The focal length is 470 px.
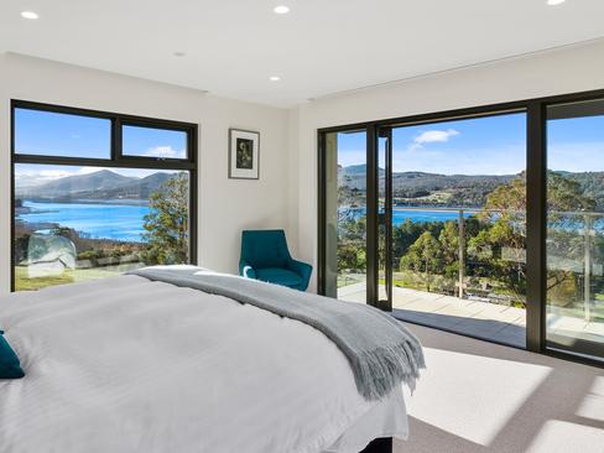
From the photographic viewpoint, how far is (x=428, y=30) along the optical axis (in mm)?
3139

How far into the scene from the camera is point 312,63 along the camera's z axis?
3.86 m

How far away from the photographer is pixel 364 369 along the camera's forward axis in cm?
182

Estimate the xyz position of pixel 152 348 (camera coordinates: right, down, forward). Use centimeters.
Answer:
(-52, 43, 164)

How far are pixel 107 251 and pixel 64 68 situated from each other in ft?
5.42

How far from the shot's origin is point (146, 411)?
4.13 ft

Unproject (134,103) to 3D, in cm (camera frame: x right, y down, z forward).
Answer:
(-156, -114, 432)

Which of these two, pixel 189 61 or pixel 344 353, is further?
pixel 189 61

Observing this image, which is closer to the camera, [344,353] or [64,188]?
[344,353]

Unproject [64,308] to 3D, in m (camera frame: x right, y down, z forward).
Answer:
(-1.11, 0.38, 2.16)

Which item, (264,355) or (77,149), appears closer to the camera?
(264,355)

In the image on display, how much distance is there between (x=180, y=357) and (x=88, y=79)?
10.9 feet

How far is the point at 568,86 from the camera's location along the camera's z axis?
359 cm

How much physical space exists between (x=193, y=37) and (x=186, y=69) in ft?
2.59

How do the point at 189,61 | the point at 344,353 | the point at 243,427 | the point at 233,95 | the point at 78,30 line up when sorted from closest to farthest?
the point at 243,427
the point at 344,353
the point at 78,30
the point at 189,61
the point at 233,95

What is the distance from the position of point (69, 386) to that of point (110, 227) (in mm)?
3339

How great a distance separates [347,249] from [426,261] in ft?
2.80

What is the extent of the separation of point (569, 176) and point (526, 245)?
64 cm

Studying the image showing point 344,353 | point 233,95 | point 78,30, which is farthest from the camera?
point 233,95

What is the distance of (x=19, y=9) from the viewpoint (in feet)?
8.88

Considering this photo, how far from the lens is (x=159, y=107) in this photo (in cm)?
450

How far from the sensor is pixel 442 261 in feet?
16.7

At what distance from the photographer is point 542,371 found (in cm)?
340
